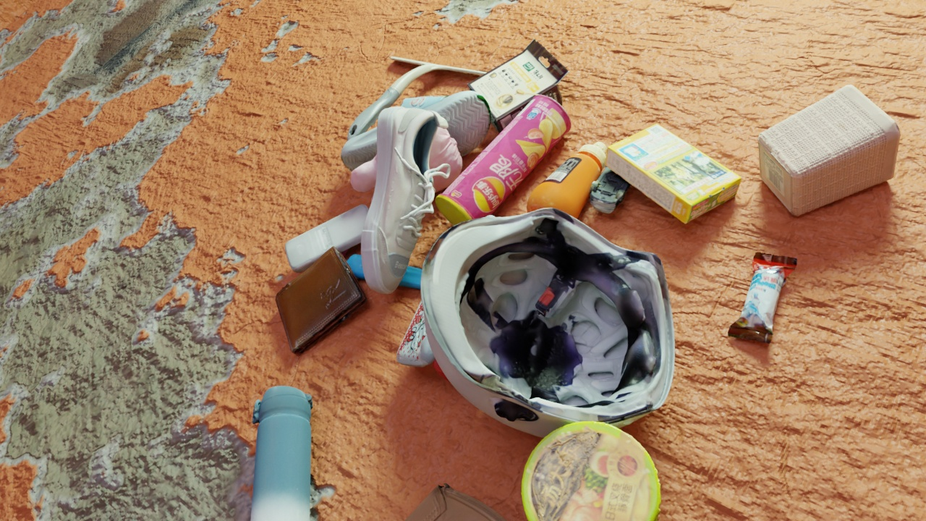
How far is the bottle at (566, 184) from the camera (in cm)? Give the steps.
Edge pixels: (527, 210), (606, 146)
Real size across the line of sight ≈ 13.1 cm
Apparent size = √((606 - 527)² + (210 - 146)²) = 102 px
Focal length ≈ 660 px
Distance from the camera = focal length · real size / apparent size = 660 · 13.1 / 102 = 84.8 cm
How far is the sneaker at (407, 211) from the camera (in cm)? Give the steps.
Edge pixels: (416, 108), (389, 293)
Real size across the line of sight ≈ 23.9 cm
Apparent size = √((416 - 389)² + (293 - 108)²) = 187 px
Distance from the camera = focal length · real size / apparent size = 660 · 23.9 / 187 = 84.4 cm
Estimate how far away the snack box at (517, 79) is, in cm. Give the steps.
Edge pixels: (493, 121), (567, 69)
Real size across the line of sight ≈ 13.6 cm
Apparent size = √((567 - 493)² + (121 - 69)²) = 90 px
Distance from the camera = focal length · real size / apparent size = 660 · 13.6 / 90 = 99.7 cm
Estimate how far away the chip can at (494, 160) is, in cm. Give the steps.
Edge pixels: (561, 106), (449, 221)
Real size across the line of sight ≈ 22.0 cm
Apparent size = √((561 - 449)² + (221 - 106)²) = 161 px
Distance from the camera = focal length · real size / apparent size = 660 · 22.0 / 161 = 90.2 cm
